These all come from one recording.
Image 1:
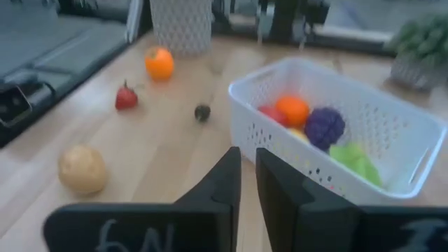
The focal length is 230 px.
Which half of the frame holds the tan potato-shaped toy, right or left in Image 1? left
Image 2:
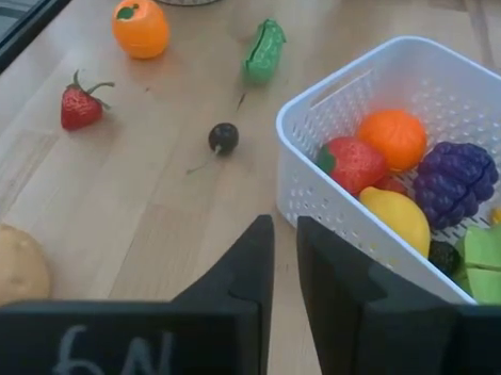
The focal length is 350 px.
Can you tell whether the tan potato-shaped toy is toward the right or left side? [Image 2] left
